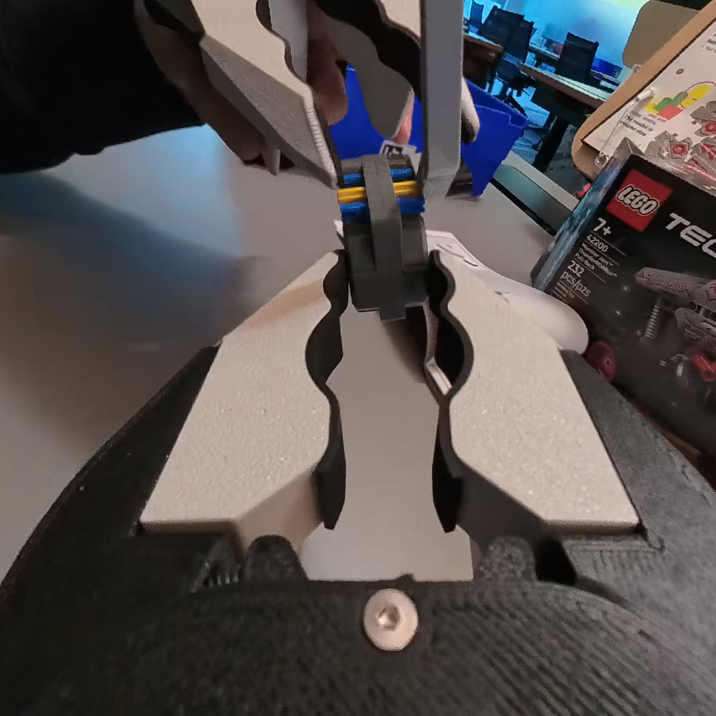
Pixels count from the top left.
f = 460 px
So how far away from us is the spot at x=277, y=492 in this picture? (in mm)
The camera sees the spot at x=277, y=492 at a depth of 71 millimetres.
Which sits in front relative to the camera, the spot at x=365, y=294 or the spot at x=497, y=297?
Of the spot at x=365, y=294 and the spot at x=497, y=297, the camera is closer to the spot at x=497, y=297.
How much farther off is the spot at x=279, y=226 than the spot at x=358, y=185? (in mm)
The spot at x=279, y=226 sits deeper in the scene than the spot at x=358, y=185, by 226 millimetres.
Estimate how far from the lens the spot at x=95, y=521 is. (in mm)
Measured from the camera, the spot at x=95, y=521 is 69 millimetres away.
From where this photo was taken, how far away is the spot at x=46, y=128? (in mm)
From where the picture was taken, the spot at x=46, y=128 is about 253 millimetres away.
need distance the spot at x=497, y=297 to the spot at x=358, y=185
(in mm)
A straight line from the spot at x=497, y=297 to the spot at x=358, y=185 would be 53 millimetres long.
How much is the distance from the spot at x=95, y=521 to the spot at x=46, y=128? (in mm)
The distance of the spot at x=95, y=521 from the spot at x=46, y=128 is about 273 millimetres.
